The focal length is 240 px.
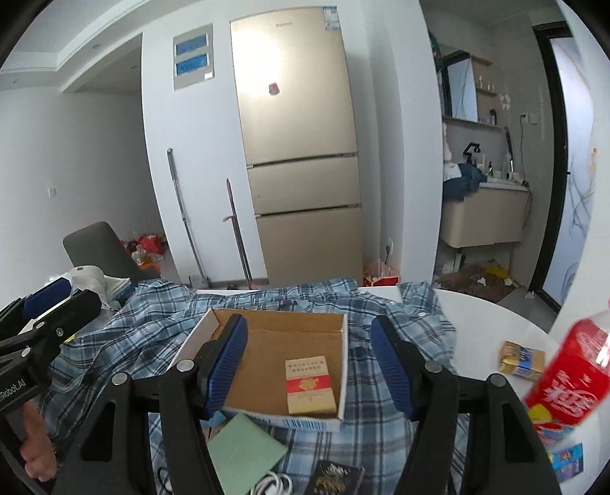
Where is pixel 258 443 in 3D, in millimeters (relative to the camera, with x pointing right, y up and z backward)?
(-50, -207, -189)

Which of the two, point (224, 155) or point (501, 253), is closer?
point (224, 155)

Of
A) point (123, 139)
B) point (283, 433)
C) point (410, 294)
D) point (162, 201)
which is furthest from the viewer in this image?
point (123, 139)

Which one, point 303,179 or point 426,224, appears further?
point 426,224

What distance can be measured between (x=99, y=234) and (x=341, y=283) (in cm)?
109.9

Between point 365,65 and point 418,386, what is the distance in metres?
1.79

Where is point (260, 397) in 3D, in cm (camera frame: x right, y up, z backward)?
(-6.0, -19.8, -27.1)

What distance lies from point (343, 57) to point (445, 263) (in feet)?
5.53

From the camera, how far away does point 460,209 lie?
116.5cm

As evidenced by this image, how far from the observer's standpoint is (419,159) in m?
1.09

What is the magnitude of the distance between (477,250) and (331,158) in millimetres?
1608

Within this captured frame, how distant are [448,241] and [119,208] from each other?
348.3cm

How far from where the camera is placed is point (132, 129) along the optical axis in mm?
2457

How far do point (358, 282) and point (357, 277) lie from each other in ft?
0.13

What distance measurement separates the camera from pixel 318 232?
3.893 feet

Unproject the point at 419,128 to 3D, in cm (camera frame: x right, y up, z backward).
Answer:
(58.3, 61.6, -102.4)

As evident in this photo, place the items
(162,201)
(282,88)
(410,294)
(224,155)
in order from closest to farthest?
(410,294) < (282,88) < (224,155) < (162,201)

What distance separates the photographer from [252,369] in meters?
0.32

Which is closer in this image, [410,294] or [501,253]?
[410,294]

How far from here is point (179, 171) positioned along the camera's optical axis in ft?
5.05

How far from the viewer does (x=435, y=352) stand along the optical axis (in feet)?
0.84

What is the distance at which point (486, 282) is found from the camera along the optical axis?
4.991 ft

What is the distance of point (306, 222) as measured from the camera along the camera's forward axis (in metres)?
1.17
